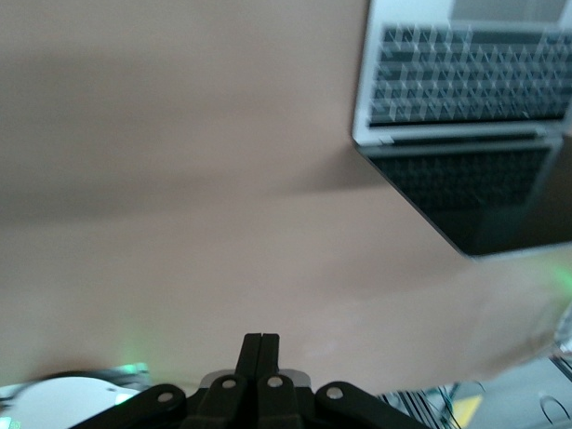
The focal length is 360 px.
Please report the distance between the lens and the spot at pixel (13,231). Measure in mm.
Roughly 372 millimetres.

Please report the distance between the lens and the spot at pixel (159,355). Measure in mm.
Roughly 526 millimetres.

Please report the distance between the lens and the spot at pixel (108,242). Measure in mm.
Roughly 406 millimetres.

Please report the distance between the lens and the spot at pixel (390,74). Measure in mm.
Roughly 379 millimetres.

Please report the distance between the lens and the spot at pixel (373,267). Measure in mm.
Roughly 535 millimetres.

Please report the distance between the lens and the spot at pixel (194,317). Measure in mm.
Roughly 501 millimetres.

